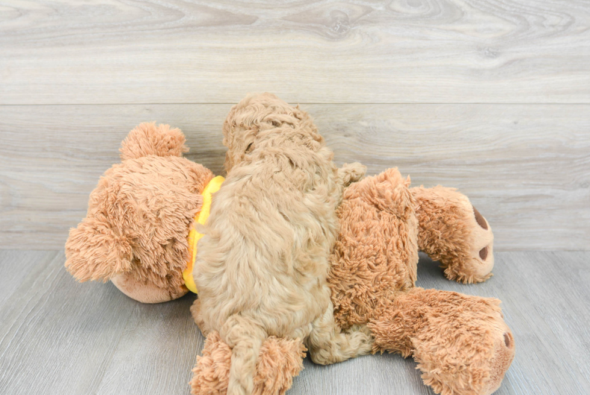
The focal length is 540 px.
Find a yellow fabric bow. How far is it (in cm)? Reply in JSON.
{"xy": [197, 234], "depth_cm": 49.3}
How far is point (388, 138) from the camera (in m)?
0.583
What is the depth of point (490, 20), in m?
0.540
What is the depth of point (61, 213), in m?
0.628
